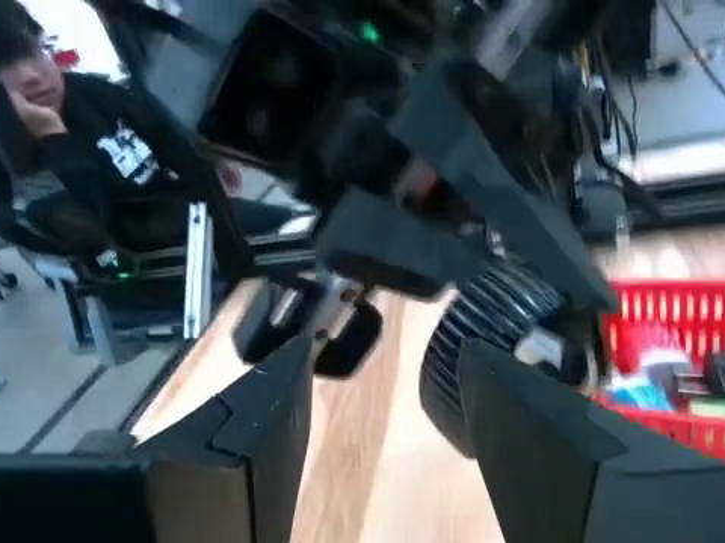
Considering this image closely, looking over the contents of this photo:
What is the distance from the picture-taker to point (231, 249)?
579mm

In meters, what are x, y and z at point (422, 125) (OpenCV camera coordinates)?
(0.017, -0.041, 0.140)

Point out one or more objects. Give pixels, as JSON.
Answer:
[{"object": "ring", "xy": [506, 340]}]

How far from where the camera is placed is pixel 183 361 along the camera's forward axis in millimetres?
489

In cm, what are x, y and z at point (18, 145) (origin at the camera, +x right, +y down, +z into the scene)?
(-43.6, -16.0, 60.1)

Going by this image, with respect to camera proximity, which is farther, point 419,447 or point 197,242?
point 197,242

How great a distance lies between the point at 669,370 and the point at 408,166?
0.734ft

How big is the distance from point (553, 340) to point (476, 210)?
0.127 ft

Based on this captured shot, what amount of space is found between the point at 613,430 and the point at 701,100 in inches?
118.95

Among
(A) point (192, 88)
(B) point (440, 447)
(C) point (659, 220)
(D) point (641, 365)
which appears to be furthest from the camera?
(C) point (659, 220)

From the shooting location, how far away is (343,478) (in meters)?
0.32

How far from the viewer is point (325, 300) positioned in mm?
185

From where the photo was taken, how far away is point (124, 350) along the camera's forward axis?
1.27 m

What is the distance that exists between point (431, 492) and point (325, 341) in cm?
15.7

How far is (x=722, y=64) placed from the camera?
281.6 centimetres

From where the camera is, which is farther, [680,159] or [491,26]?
[680,159]

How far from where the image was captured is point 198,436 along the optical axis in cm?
6.2

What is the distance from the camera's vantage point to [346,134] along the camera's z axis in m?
0.16
